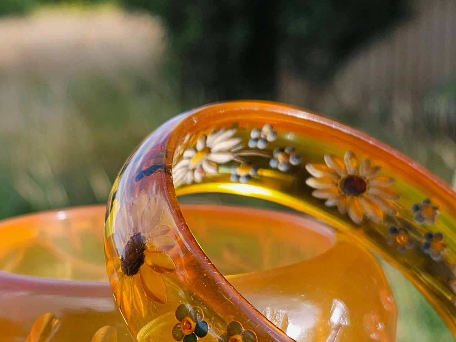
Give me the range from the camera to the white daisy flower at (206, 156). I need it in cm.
It's about 21 centimetres away.
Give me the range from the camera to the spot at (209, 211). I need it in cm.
It's about 24 centimetres away.
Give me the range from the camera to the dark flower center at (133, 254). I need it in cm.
It's about 16 centimetres away.
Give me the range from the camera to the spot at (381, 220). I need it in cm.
It's about 22 centimetres away.
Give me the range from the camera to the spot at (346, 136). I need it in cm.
It's about 21 centimetres away.
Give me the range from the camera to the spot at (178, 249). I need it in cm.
It's about 15 centimetres away.
